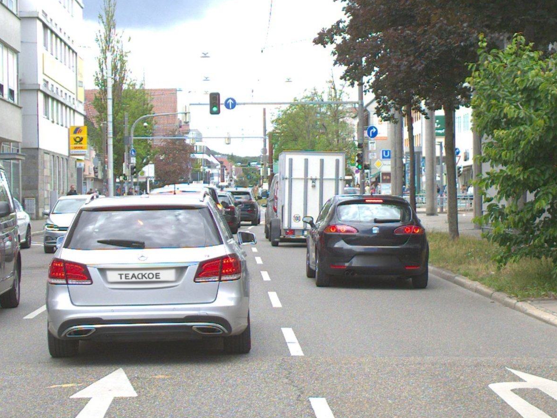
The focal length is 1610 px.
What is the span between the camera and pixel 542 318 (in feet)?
64.0

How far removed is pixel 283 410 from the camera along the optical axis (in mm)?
11052

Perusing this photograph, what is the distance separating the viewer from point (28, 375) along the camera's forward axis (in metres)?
13.4

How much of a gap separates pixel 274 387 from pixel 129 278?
1.86m

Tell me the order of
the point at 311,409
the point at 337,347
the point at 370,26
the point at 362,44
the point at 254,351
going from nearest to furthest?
the point at 311,409, the point at 254,351, the point at 337,347, the point at 370,26, the point at 362,44

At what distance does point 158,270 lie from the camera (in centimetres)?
1354

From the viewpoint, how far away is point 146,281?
13.6m

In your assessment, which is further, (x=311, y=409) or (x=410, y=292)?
(x=410, y=292)

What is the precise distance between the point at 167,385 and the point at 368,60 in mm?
33737

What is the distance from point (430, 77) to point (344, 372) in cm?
2333

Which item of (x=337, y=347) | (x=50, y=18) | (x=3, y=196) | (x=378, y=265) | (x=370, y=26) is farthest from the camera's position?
(x=50, y=18)

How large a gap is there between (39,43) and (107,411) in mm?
69603

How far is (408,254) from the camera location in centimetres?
2414

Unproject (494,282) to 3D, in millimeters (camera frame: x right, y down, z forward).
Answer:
(3261, 1094, 24418)

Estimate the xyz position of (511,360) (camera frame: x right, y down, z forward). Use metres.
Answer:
(2.11, 1.36, 14.69)

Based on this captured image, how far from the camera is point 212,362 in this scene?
1423 cm

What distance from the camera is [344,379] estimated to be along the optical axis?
510 inches

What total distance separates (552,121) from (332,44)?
1105 inches

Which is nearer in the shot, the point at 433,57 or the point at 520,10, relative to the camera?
the point at 520,10

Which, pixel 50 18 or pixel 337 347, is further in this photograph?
pixel 50 18

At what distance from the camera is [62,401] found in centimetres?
1175

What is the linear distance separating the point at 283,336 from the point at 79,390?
4.58 m

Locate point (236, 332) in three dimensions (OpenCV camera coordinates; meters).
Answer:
(-0.36, 1.04, 13.66)
